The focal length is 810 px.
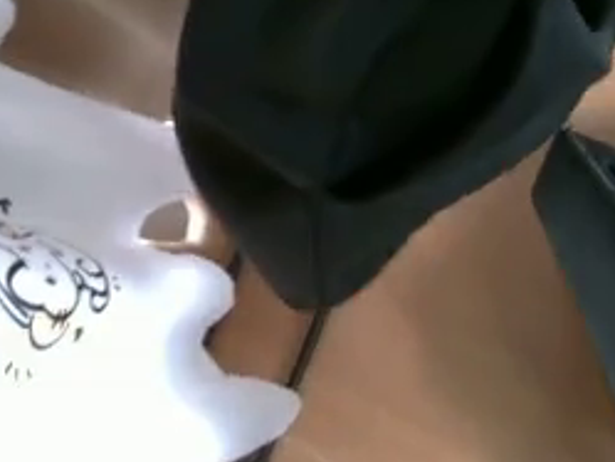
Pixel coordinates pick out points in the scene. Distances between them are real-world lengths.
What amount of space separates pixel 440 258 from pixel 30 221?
0.74 metres

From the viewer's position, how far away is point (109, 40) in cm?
97.1

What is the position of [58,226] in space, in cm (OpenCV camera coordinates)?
(-23.5, -0.5, 72.8)

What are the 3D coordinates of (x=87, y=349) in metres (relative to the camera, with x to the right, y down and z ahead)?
(-0.178, 0.096, 0.631)

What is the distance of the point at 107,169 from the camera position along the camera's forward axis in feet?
2.62

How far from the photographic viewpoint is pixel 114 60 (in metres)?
0.99

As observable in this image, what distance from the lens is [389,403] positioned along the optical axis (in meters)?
1.28

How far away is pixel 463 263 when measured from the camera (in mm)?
1277

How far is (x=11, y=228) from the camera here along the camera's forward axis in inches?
25.13

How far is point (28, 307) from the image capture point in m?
0.56

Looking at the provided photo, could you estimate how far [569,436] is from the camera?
120.2cm

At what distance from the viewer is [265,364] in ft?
4.40

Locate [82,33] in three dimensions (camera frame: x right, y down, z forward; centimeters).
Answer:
(-26.6, -23.4, 91.0)
